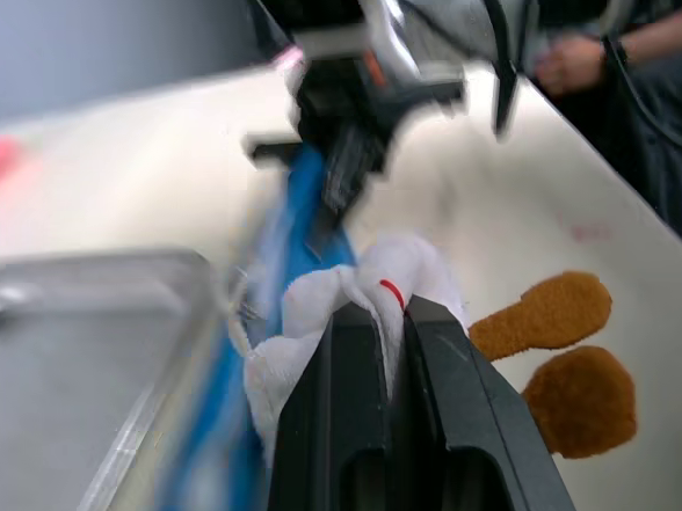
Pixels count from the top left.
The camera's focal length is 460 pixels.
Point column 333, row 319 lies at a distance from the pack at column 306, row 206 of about 9.7 cm.
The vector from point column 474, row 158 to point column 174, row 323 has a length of 23.4 cm.
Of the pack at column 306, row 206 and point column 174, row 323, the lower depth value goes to the pack at column 306, row 206.
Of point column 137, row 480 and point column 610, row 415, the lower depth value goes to point column 610, row 415.
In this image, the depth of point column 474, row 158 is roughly 33.6 cm.
